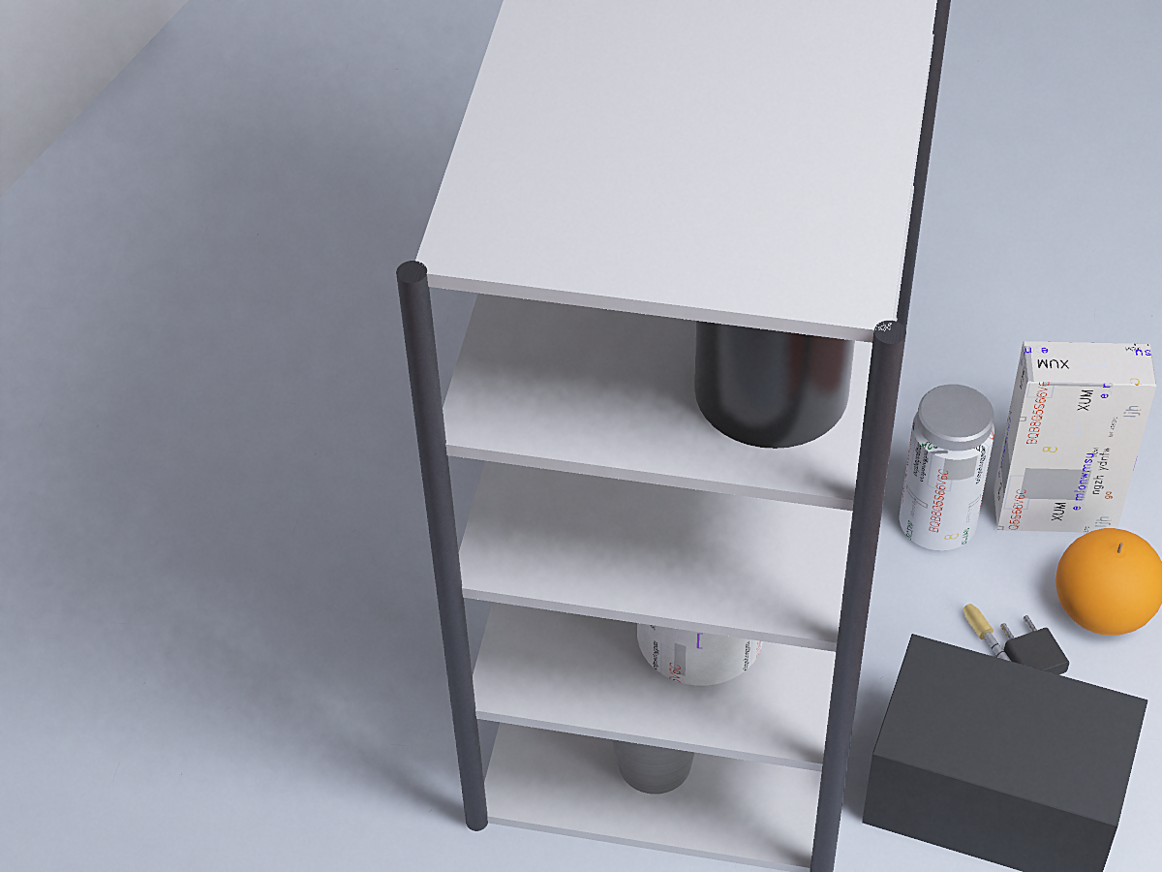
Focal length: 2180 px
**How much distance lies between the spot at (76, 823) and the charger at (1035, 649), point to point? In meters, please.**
0.71m or so.

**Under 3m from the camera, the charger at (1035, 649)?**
Yes.

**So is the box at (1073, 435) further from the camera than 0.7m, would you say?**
Yes.

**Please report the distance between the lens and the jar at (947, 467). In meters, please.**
1.60m, roughly.

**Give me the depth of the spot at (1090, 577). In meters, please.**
It's 1.59m away.

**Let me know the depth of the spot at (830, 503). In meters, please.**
Maybe 1.20m.

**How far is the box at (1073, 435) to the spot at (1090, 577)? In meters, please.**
0.11m or so.

